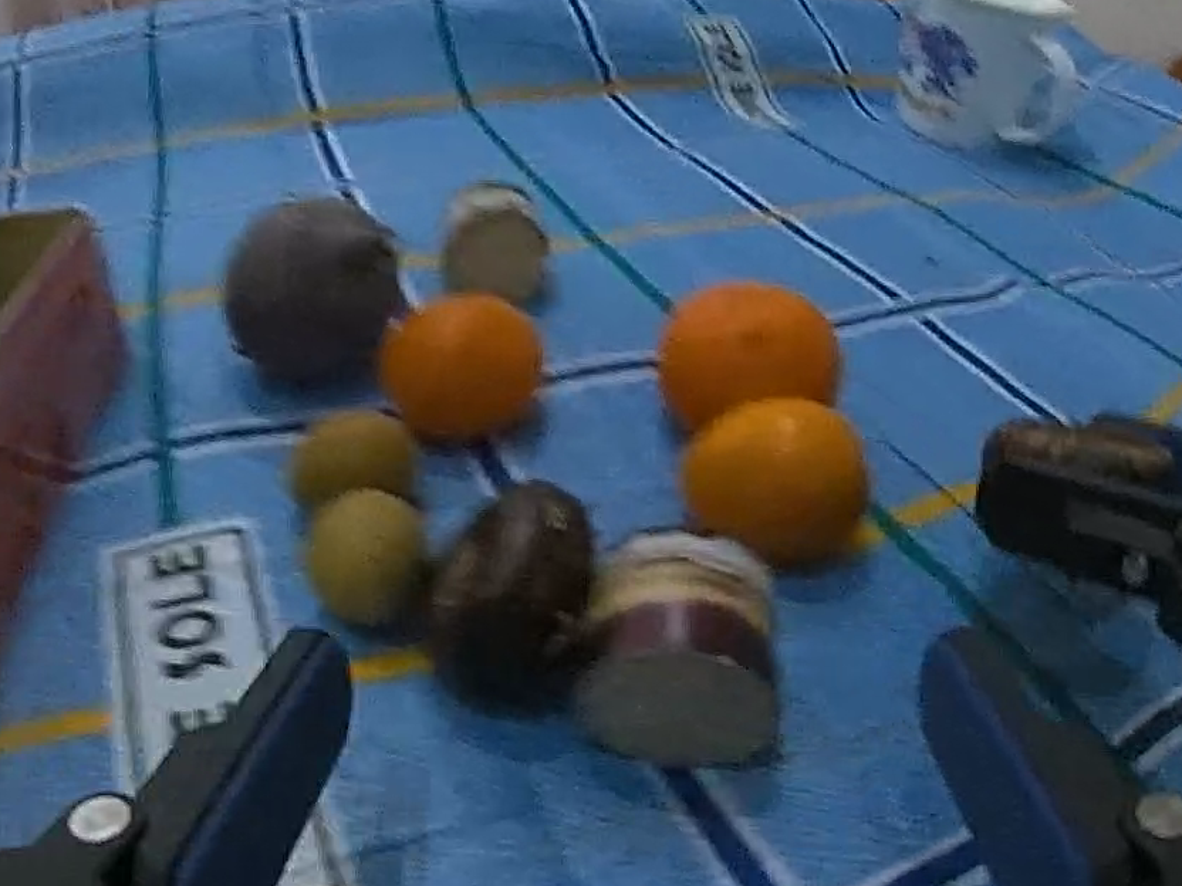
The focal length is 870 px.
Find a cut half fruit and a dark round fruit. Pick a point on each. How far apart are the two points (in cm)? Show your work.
Cut half fruit: at (678, 663), depth ≈ 12.8 cm
Dark round fruit: at (514, 591), depth ≈ 13.7 cm
Gap in the image plane ≈ 2.7 cm
Depth gap = 13.7 - 12.8 = 0.9 cm
Straight-line distance = √(gap in the image plane² + depth gap²) = √(2.7² + 0.9²) = 2.8 cm
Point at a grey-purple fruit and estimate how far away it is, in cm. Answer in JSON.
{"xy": [311, 307], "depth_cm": 20.5}
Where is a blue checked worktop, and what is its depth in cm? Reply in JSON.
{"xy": [941, 236], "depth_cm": 33.0}
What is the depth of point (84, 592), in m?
0.16
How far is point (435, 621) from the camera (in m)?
0.14
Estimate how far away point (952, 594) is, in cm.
17.9
